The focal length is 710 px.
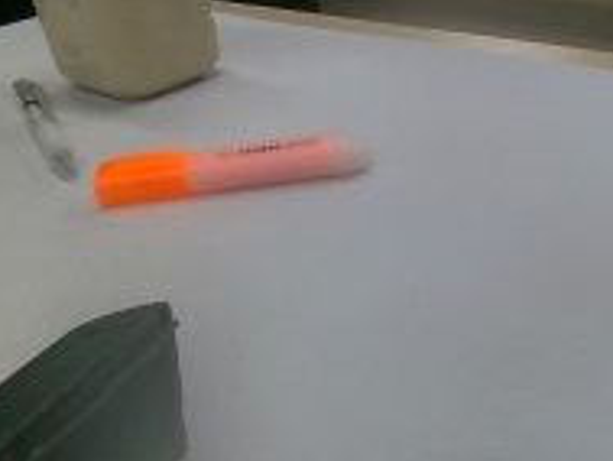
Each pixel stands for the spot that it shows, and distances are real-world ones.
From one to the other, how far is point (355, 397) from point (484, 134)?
0.636 ft

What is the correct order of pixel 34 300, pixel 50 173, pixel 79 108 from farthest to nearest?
pixel 79 108, pixel 50 173, pixel 34 300

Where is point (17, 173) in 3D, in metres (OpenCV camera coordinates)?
(-0.135, -0.026, 0.372)

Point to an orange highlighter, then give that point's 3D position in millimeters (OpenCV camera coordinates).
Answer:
(225, 170), at (-34, -26, 326)

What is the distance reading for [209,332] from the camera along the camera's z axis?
24.2 centimetres

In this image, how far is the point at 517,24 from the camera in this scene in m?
1.51

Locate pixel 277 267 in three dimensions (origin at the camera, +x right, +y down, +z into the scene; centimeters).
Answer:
(-1.0, 1.4, 27.1)

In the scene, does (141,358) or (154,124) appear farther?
(154,124)

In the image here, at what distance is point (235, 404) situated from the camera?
21.0 centimetres

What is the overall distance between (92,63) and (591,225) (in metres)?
0.31

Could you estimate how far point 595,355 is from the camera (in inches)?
8.03

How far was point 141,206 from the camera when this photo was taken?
32.8cm

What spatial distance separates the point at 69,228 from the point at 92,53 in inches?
6.26

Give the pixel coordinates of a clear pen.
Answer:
(47, 124)

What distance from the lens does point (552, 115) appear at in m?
0.36

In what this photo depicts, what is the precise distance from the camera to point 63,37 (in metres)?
0.45

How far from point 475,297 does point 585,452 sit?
7.6 cm

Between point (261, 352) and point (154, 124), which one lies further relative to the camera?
point (154, 124)

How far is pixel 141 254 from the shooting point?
0.955 ft
